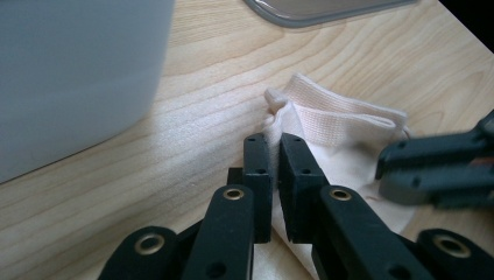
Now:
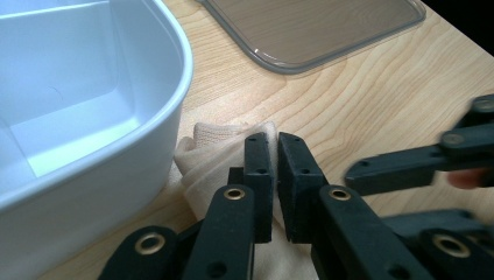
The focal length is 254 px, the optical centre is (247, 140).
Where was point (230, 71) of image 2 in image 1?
[225, 14]
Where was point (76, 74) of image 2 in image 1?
out of view
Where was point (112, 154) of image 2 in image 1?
moved
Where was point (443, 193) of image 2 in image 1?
hidden
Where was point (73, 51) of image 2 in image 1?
out of view
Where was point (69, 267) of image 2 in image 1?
[34, 184]
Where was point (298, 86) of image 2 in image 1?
[296, 40]
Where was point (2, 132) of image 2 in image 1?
out of view
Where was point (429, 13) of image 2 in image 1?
out of view
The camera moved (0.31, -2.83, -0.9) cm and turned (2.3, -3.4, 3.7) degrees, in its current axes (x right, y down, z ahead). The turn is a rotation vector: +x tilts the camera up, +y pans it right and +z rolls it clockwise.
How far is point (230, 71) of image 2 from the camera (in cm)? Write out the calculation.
In image 1: (225, 14)
Lens distortion: small
Corrected for the turn = (225, 14) rotated by (-2.3, 3.4, -3.7) degrees = (233, 28)
Shift in y = 28 - 71 = -43 px
Pixels from centre = 28 - 140 = -112 px
Depth = (focal length * move down - pixels from centre * move ahead) / shift = (254 * (-2.83) - (-112) * (-0.9)) / (-43) = (-718.82 - 100.8) / (-43) = -819.62 / (-43) = 19.1 cm
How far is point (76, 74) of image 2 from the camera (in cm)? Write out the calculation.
In image 1: out of view, so can't triangulate
Estimated depth ≈ 12.3 cm
